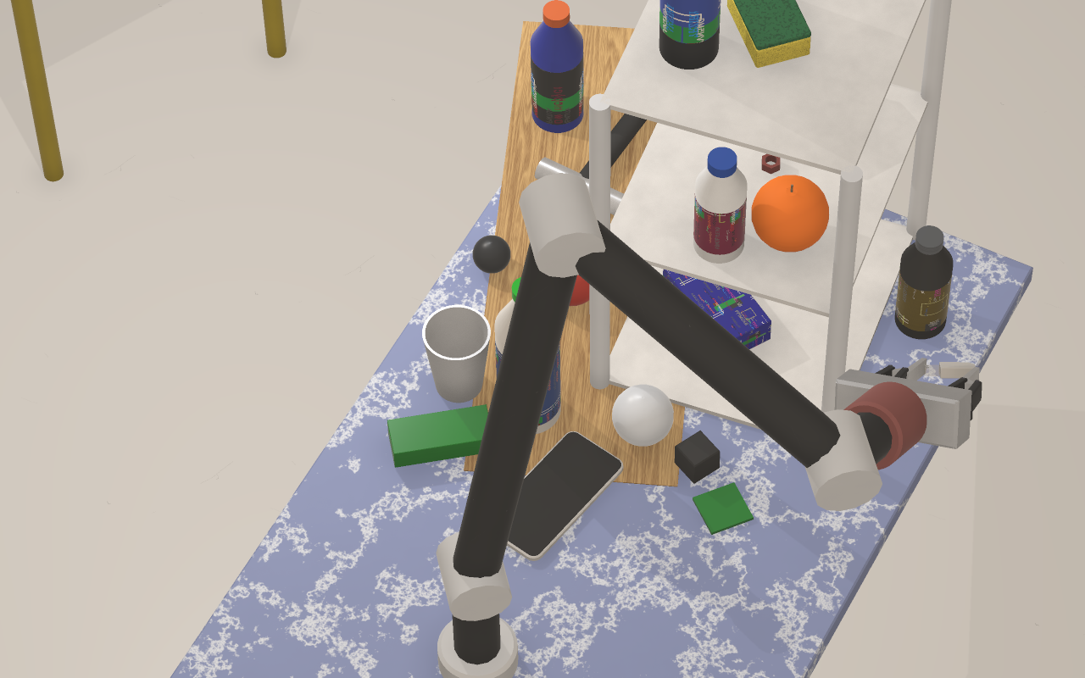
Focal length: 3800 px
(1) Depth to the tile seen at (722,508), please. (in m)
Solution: Its depth is about 4.1 m.
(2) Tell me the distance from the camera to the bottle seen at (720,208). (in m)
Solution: 3.9 m or so.
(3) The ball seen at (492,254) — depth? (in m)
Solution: It's about 4.2 m away.
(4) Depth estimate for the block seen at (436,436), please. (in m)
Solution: I'd estimate 4.1 m.
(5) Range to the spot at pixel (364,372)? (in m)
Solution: I'd say 5.2 m.
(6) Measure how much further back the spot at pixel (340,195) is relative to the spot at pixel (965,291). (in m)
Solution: It's 1.1 m deeper.
